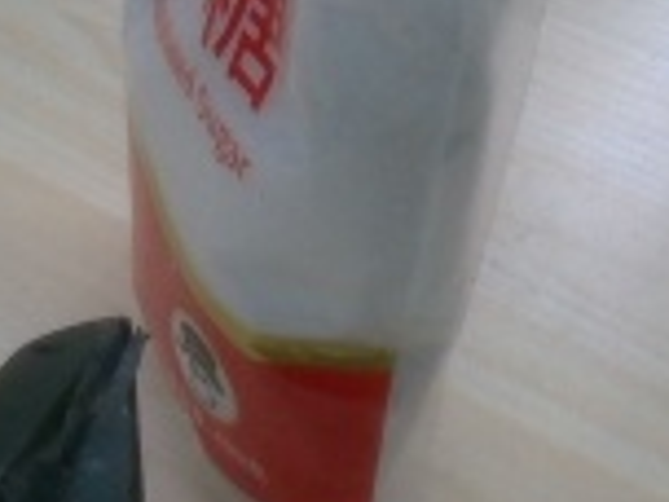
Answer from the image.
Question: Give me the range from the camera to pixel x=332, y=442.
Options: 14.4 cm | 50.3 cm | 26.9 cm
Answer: 14.4 cm

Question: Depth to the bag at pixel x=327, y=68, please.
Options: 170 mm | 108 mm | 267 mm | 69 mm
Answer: 108 mm

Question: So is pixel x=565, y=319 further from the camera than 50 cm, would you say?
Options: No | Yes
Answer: No

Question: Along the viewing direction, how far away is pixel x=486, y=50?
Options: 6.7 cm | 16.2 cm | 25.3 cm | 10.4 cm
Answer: 10.4 cm

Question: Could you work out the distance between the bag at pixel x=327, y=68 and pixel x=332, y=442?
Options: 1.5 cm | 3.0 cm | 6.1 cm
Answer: 6.1 cm

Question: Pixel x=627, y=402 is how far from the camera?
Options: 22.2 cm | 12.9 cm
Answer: 22.2 cm

